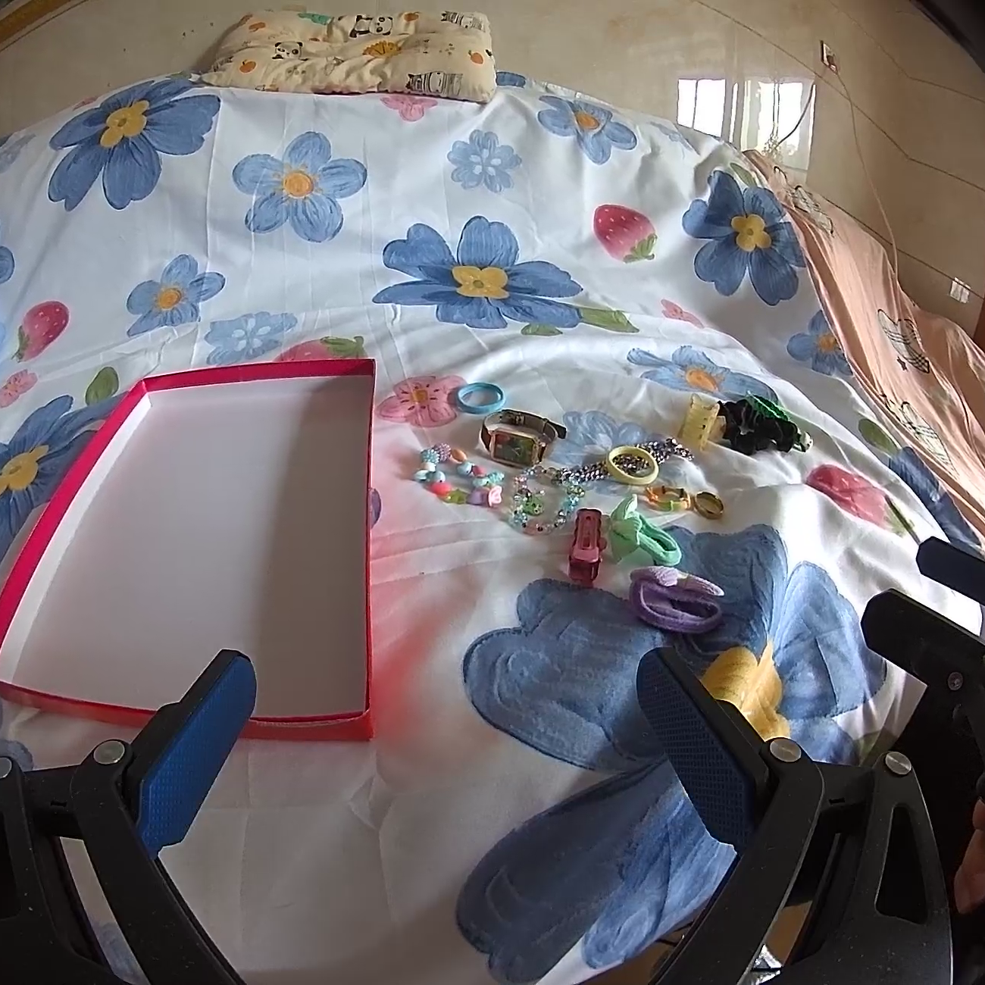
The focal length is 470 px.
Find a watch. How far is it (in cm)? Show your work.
Location: (516, 439)
Endpoints: (481, 430), (547, 446)
Span in the image = sqrt((547 - 481)**2 + (446 - 430)**2) = 68 px
Physical span ~ 5.0 cm
Distance from the camera = focal length * physical span / span in the image = 470 * 5.0 / 68 = 34.6 cm
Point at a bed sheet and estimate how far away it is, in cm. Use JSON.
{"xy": [571, 251], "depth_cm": 62.9}
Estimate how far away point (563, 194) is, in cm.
58.6
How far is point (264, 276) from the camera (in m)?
0.536
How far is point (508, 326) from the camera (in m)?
0.513
